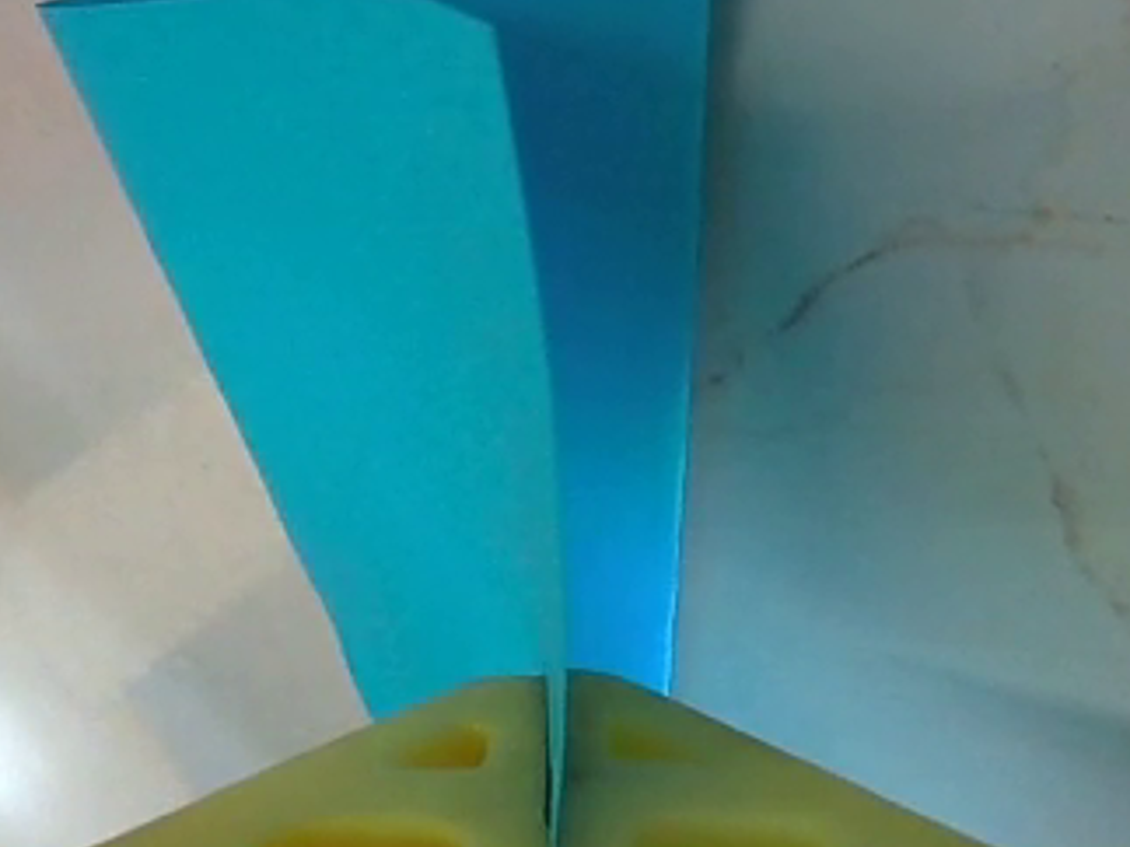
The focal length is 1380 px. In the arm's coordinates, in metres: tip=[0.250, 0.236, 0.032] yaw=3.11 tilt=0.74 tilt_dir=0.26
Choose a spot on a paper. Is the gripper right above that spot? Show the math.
Paper: at (435, 257)
Spot straight below the gripper: (737, 559)
Error right in the picture ≈ -0.030 m
Error up in the picture ≈ 0.016 m
Picture right, in the arm's axes = (cos(yaw), sin(yaw)) = (cos(3.11), sin(3.11)) = (-1.000, 0.032)
Picture up, in the arm's axes = (-sin(yaw), cos(yaw)) = (-0.032, -1.000)
Move = error right · picture right + error up · picture up = -0.030 · (-1.000, 0.032) + 0.016 · (-0.032, -1.000) = (0.029, -0.017) m
Target = tip + move = (0.250, 0.236) + (0.029, -0.017) = (0.279, 0.219) m
Distance to move = √(0.029² + (-0.017)²) = 0.034 m
Lined up (within 0.02 m)? 0.034 ≥ 0.02, so no
